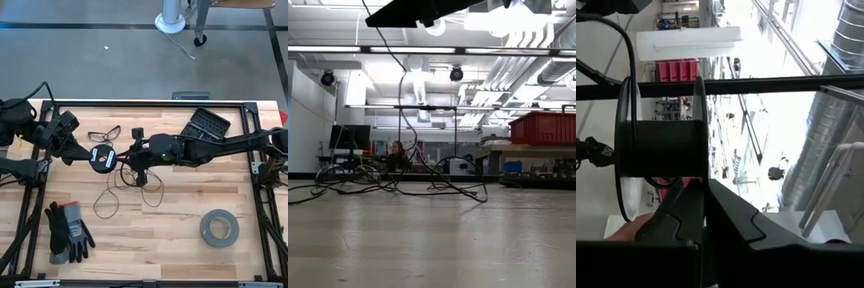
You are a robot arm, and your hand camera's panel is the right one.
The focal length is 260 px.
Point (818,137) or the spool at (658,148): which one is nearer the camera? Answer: the spool at (658,148)
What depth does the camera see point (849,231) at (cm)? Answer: around 348.8 centimetres
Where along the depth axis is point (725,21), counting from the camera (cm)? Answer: around 564.6 centimetres
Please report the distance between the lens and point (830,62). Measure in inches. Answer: around 113.3 inches
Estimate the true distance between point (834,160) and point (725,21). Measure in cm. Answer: around 416.2 centimetres
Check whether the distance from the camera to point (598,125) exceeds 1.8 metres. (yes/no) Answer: yes
